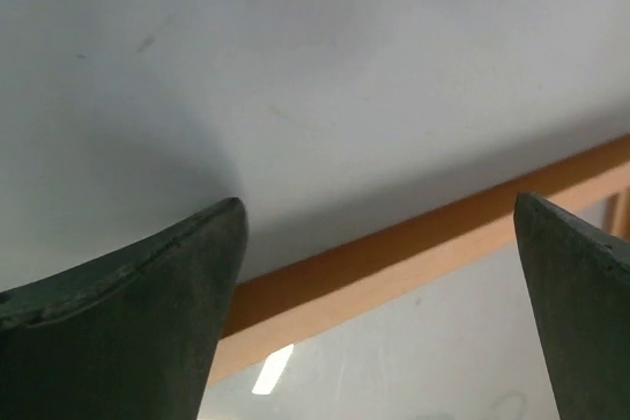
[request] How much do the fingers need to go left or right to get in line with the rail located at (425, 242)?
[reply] right: 2.0 cm
